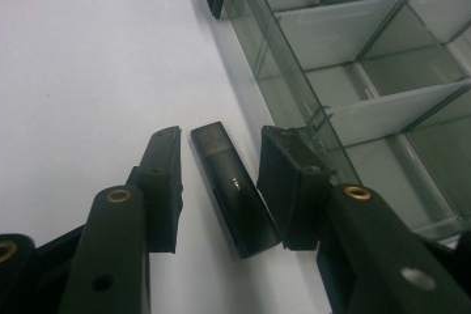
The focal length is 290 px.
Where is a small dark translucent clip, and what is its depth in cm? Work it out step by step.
Pixel: (236, 190)
Opposite edges: (199, 126), (261, 250)
Size in pixels = √((261 - 199)² + (250 - 126)²) = 139 px
Physical size ≈ 6.0 cm
Depth = focal length × physical size / size in pixels = 290 × 6.0 / 139 = 12.5 cm
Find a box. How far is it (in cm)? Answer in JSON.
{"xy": [382, 104], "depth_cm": 10.5}
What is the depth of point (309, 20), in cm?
12.5
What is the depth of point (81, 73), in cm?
15.3
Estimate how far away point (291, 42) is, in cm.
13.3
